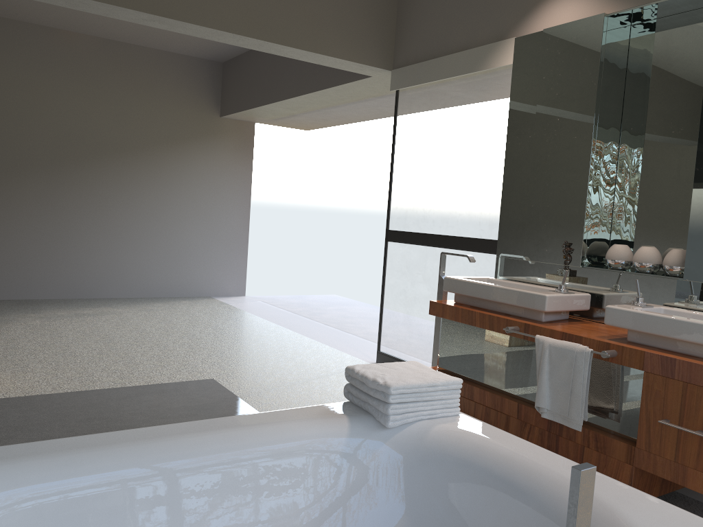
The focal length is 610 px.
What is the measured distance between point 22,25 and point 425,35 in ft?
15.2

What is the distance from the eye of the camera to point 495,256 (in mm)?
6121

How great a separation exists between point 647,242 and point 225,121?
19.2 ft

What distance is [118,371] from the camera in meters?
4.17

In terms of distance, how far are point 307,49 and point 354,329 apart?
3032 millimetres

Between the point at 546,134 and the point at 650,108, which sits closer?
the point at 650,108

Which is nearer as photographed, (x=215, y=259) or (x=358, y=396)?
(x=358, y=396)

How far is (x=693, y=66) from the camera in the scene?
3.01 meters

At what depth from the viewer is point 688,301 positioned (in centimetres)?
279

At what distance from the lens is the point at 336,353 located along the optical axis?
516cm

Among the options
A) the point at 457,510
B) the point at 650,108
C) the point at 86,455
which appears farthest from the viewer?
the point at 650,108

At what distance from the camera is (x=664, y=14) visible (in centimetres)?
309

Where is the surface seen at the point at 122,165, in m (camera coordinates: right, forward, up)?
(-2.70, 7.19, 1.08)

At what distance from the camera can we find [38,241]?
22.2ft

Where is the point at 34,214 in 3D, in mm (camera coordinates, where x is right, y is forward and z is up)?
(-3503, 6730, 475)

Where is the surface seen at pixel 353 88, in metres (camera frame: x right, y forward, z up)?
(0.02, 5.45, 1.52)

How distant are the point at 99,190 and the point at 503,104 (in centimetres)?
464

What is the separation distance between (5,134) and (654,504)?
6961mm

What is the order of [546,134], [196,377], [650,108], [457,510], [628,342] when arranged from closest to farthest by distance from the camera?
[457,510] → [628,342] → [650,108] → [546,134] → [196,377]

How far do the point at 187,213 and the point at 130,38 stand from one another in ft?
6.97

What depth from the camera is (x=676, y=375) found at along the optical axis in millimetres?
2361

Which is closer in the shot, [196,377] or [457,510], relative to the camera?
[457,510]

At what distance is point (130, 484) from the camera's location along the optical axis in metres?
1.60
